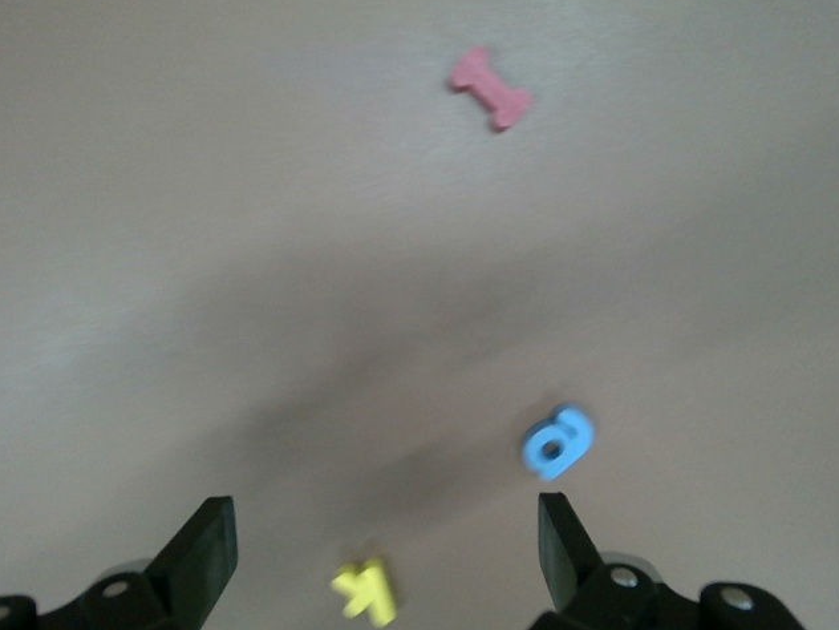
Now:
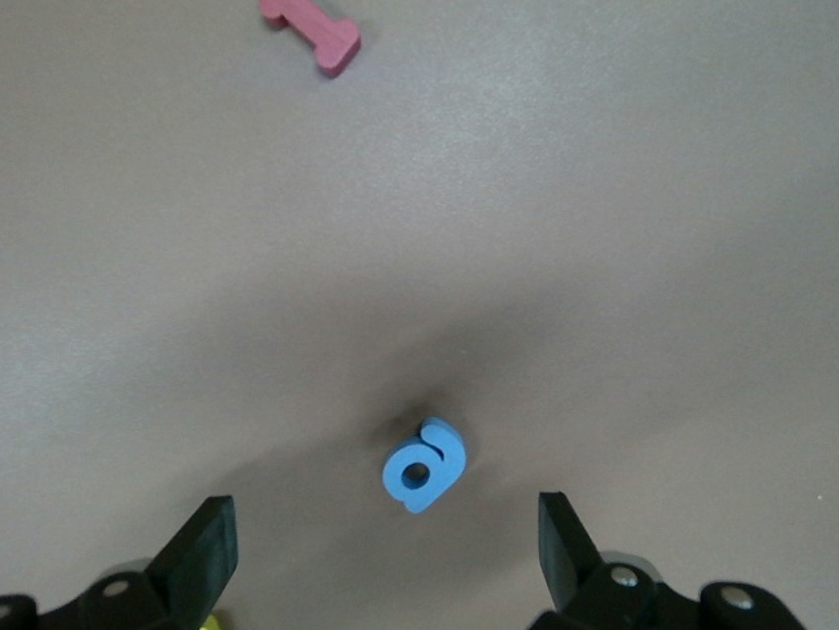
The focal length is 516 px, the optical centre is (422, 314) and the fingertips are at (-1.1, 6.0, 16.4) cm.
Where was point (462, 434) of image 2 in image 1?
[589, 417]
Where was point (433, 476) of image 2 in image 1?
[565, 451]
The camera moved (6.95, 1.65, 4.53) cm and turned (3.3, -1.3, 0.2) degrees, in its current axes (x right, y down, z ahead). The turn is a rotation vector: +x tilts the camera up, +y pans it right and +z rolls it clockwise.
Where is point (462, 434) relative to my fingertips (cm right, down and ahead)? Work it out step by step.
Match in image 1: (589, 417)
Lens distortion: small
Corrected for the turn = (589, 417) rotated by (-3.3, 1.3, -0.2) degrees = (605, 449)
Disparity in x = 605 - 462 = 143 px
Pixels from centre = 605 - 422 = 183 px
Depth = (focal length * move right - pixels from centre * move ahead) / disparity = (516 * 6.95 - 183 * 4.53) / 143 = (3586.2 - 828.99) / 143 = 2757.21 / 143 = 19.3 cm
Right of the camera = (x - centre x) * depth / focal length = (462 - 422) * 19.3 / 516 = 1.5 cm
Down from the camera = (y - centre y) * depth / focal length = (434 - 314) * 19.3 / 516 = 4.5 cm
From the fingertips = (right, down, depth) - fingertips = (1.5, 4.5, 19.3) - (-1.1, 6.0, 16.4) = (2.6, -1.5, 2.9) cm
Between the fingers? no
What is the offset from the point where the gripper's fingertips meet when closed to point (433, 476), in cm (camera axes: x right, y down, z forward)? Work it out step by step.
Match in image 1: (565, 451)
Lens distortion: small
Corrected for the turn = (565, 451) rotated by (-3.3, 1.3, -0.2) degrees = (581, 484)
Disparity in x = 581 - 433 = 148 px
Pixels from centre = 581 - 422 = 159 px
Depth = (focal length * move right - pixels from centre * move ahead) / disparity = (516 * 6.95 - 159 * 4.53) / 148 = (3586.2 - 720.27) / 148 = 2865.93 / 148 = 19.4 cm
Right of the camera = (x - centre x) * depth / focal length = (433 - 422) * 19.4 / 516 = 0.4 cm
Down from the camera = (y - centre y) * depth / focal length = (476 - 314) * 19.4 / 516 = 6.1 cm
From the fingertips = (right, down, depth) - fingertips = (0.4, 6.1, 19.4) - (-1.1, 6.0, 16.4) = (1.5, 0.1, 3.0) cm
Between the fingers? no
